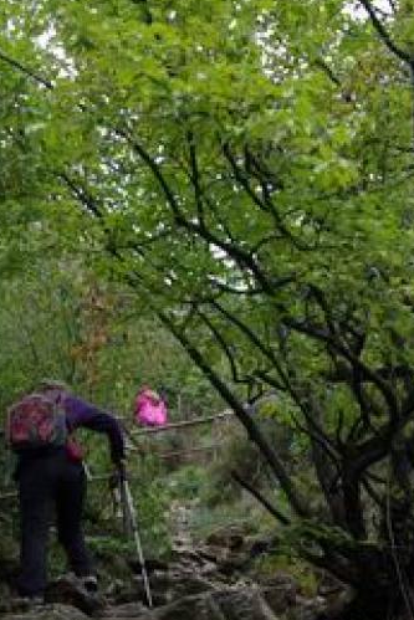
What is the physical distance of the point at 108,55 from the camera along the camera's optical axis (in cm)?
618

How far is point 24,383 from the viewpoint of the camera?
1001 cm

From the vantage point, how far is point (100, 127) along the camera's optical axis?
678 cm

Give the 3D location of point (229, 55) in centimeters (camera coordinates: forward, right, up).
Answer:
(665, 12, 145)

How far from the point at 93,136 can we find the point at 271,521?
282 inches

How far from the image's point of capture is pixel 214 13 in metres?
7.08

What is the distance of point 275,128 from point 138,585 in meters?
6.00

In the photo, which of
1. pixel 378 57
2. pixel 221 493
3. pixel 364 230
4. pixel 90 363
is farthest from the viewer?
pixel 221 493

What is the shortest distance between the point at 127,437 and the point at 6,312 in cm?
179

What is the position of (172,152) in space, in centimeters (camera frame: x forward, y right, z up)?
(673, -21, 92)

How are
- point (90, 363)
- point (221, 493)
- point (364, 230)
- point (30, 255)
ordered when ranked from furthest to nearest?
point (221, 493) > point (90, 363) > point (30, 255) > point (364, 230)

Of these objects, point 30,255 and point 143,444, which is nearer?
point 30,255

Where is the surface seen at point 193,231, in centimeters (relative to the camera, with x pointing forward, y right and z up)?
(698, -9, 47)

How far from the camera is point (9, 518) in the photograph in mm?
10278

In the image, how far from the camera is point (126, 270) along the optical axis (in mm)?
7150

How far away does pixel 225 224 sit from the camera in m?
6.88

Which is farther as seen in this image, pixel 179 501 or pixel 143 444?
pixel 179 501

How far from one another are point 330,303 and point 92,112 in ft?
5.83

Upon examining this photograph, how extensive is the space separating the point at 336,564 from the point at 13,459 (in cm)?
339

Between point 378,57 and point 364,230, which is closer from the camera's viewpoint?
point 364,230

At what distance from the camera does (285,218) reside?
21.8 feet

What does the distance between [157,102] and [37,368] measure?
534cm

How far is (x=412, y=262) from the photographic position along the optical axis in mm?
6291
